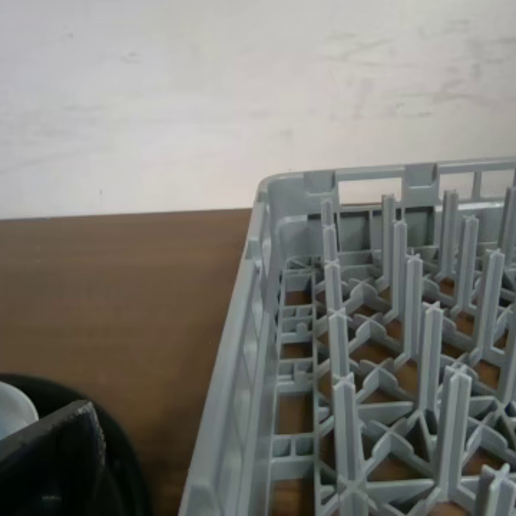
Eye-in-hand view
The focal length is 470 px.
[request] For alignment with the dishwasher rack at x=513, y=357, would you move the gripper left or right?
[reply] right
[request] How much more forward travel do the fingers need to be level with the dishwasher rack at x=513, y=357 in millimetres?
[reply] approximately 157 millimeters
